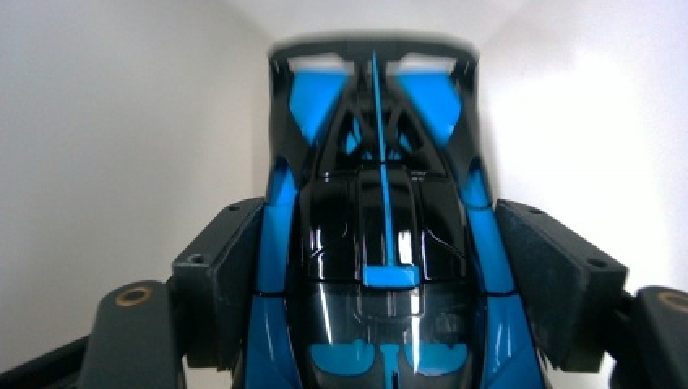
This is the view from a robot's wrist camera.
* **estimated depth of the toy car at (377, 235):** 8.5 cm.
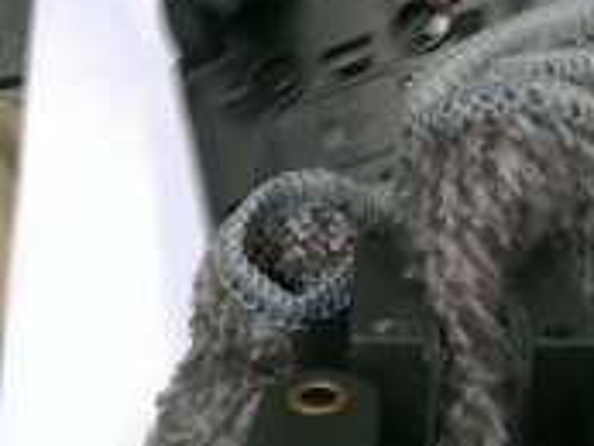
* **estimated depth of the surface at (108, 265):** 16.3 cm.
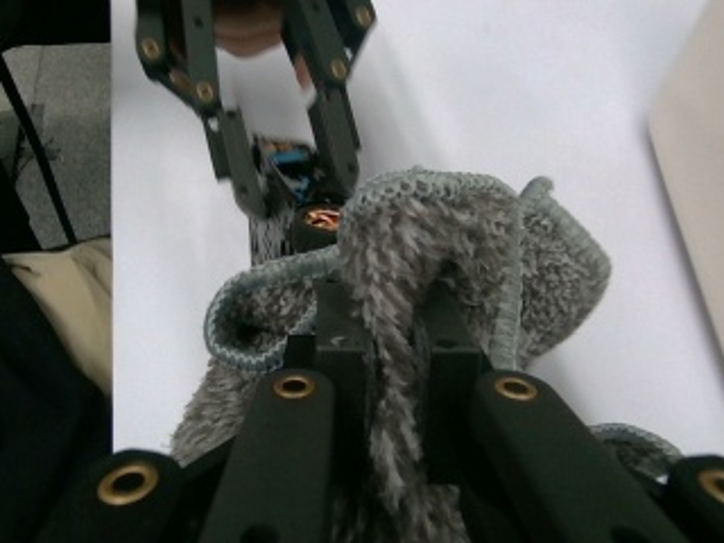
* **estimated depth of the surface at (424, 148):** 28.3 cm.
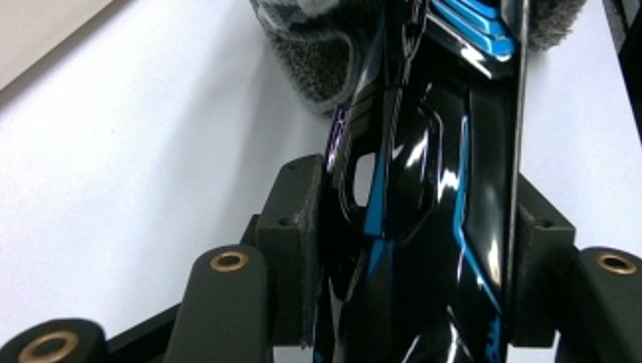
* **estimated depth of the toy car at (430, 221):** 7.4 cm.
